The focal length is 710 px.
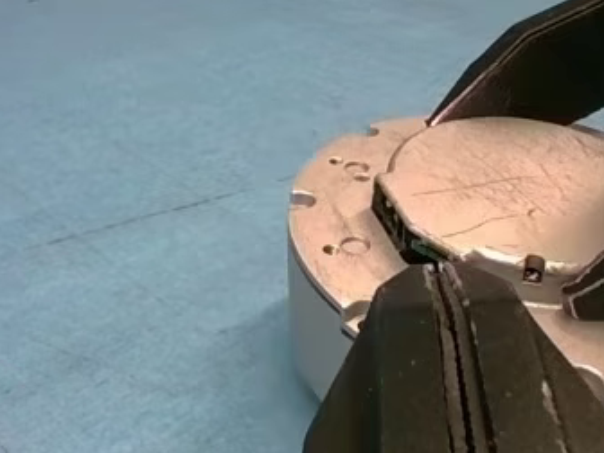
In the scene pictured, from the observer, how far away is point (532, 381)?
68 mm

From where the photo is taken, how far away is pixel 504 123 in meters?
0.147

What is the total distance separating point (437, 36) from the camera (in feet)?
1.157

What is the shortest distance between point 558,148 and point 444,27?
0.822 feet

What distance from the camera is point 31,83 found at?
27.9 centimetres

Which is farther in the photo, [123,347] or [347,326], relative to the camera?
[123,347]

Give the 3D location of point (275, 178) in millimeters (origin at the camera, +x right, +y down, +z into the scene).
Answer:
(-8, -15, 221)

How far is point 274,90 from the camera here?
282mm

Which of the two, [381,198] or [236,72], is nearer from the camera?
[381,198]

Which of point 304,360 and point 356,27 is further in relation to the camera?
point 356,27

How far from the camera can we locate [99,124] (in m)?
0.250

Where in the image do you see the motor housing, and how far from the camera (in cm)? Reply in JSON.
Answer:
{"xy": [329, 333], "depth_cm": 11.5}

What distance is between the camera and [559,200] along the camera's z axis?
4.66 inches

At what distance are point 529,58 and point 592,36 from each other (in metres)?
0.016

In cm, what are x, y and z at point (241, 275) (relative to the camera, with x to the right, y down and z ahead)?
(-1.4, 1.2, 17.7)

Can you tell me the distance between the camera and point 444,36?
0.353 meters

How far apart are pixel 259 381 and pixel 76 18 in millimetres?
263

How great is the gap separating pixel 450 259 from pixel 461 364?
0.129 feet
